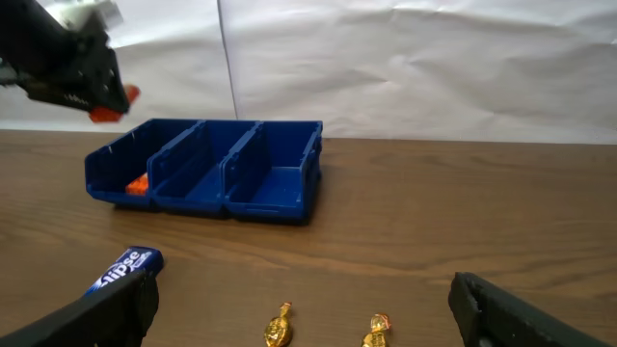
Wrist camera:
depth from camera for point (138, 71)
Options: 62cm | 41cm
Answer: 62cm
Length of the straight line joining point (78, 211) and point (16, 46)?
Options: 25cm | 13cm
Answer: 25cm
How far away does point (382, 219) sit from the point where this was shot?
Options: 28cm | 40cm
Answer: 40cm
So is point (297, 283) further from the camera than 10cm, would you say?
Options: No | Yes
Answer: Yes
Is the distance from the camera to point (16, 46) smaller than the distance from the camera to point (270, 179)?
Options: No | Yes
Answer: Yes
